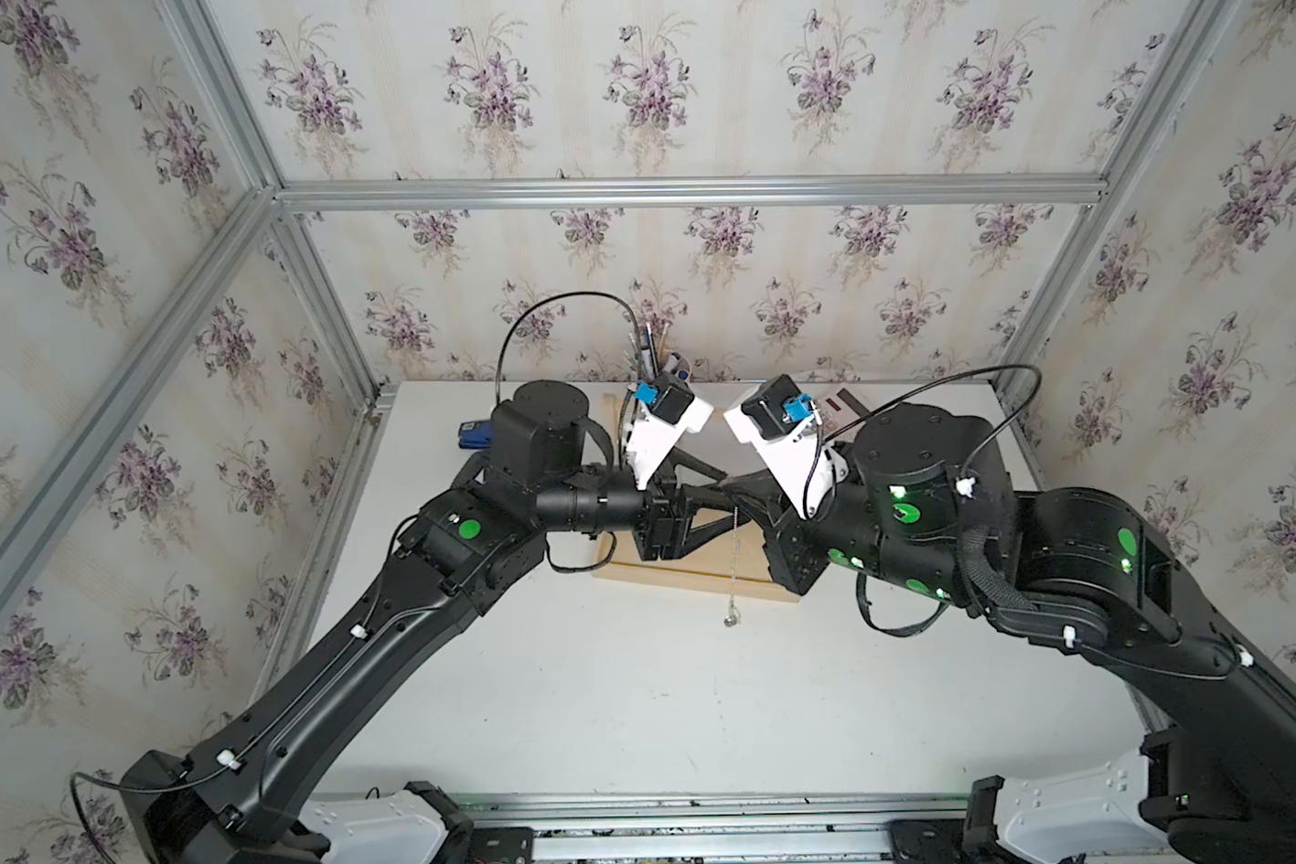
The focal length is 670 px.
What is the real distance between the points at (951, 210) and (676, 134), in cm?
43.9
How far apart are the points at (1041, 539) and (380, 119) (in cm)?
93.4
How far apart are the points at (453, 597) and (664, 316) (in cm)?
80.3
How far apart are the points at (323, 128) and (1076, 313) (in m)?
1.163
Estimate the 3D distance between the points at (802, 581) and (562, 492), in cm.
20.0
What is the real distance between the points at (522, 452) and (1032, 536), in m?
0.326
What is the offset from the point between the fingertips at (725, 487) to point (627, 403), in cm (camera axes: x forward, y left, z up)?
-2.0, 7.9, 6.7
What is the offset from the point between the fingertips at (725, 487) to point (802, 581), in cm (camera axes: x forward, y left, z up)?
-7.7, -4.7, -6.1
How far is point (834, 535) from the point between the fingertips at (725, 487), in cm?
12.6
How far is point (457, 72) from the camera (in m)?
0.864
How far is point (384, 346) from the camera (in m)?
1.190
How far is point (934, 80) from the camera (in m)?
0.888
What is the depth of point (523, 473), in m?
0.482
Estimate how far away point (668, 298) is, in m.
1.140
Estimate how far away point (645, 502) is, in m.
0.550
